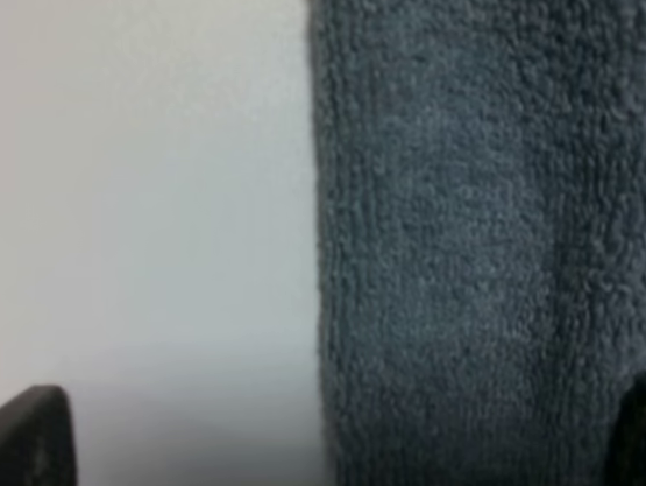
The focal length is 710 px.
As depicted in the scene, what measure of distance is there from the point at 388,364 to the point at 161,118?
54mm

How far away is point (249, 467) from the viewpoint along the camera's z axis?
0.12 meters

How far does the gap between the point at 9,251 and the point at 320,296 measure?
0.164ft

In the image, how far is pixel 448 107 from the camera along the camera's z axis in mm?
111

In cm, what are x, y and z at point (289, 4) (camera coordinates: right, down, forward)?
(-0.5, -3.6, 10.7)

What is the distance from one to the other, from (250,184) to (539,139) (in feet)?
0.15

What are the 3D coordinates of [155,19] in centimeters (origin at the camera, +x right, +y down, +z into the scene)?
(-2.5, -3.3, 10.7)

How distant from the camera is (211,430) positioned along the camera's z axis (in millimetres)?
121

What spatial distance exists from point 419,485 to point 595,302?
43mm

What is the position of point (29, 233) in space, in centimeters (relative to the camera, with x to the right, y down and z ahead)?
(-4.6, -0.1, 11.2)

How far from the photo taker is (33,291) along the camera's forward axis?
0.376ft

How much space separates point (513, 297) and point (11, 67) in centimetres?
8.6

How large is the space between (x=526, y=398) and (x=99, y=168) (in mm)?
79

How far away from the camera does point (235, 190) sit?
11.3 cm

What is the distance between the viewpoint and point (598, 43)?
0.10 m

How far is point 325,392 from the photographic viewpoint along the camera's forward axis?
0.394 ft

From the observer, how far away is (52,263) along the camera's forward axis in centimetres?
11.4

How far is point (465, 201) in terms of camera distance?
114 mm
